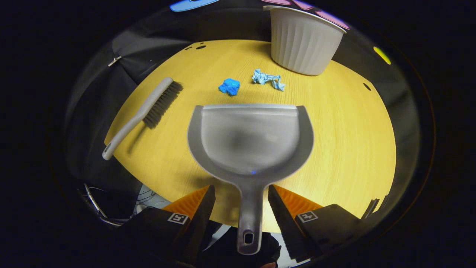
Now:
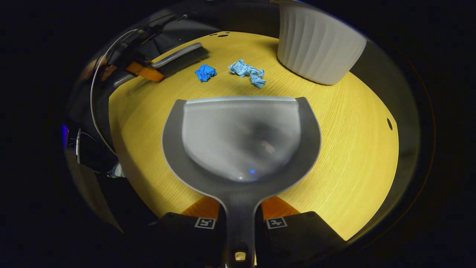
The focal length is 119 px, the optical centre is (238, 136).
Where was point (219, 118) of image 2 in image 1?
[279, 121]
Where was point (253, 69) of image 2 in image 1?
[270, 76]
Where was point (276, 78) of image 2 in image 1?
[287, 80]
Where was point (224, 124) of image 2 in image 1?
[284, 125]
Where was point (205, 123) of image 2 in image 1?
[271, 128]
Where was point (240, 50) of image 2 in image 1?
[236, 59]
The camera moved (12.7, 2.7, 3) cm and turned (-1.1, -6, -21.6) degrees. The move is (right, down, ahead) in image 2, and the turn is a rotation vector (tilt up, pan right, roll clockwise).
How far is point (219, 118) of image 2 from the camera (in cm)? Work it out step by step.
Match in image 1: (279, 121)
Lens distortion: small
With the camera's turn undone = (279, 121) rotated by (1.1, 6, 21.6) degrees = (297, 137)
Shift in x = 297 - 219 = 78 px
Pixels from centre = 297 - 238 = 59 px
Depth = (focal length × move right - pixels from centre × move ahead) / shift = (119 × 12.7 - 59 × 3) / 78 = (1511.3 - 177) / 78 = 1334.3 / 78 = 17.1 cm
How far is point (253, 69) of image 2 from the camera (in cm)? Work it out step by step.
Match in image 1: (270, 76)
Lens distortion: too large to triangulate
Estimated depth ≈ 19.5 cm
